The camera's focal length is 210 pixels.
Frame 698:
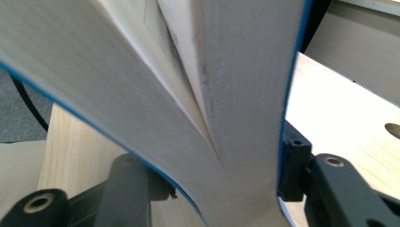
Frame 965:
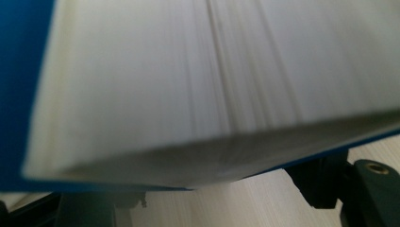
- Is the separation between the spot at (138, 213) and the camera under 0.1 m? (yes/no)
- no
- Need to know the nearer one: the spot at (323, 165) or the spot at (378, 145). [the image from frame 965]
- the spot at (323, 165)
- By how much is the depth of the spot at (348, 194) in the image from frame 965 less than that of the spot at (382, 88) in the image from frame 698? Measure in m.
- 1.270 m
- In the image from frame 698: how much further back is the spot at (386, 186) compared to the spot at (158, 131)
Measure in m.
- approx. 0.189 m
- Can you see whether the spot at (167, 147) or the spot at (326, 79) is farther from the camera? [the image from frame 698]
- the spot at (326, 79)
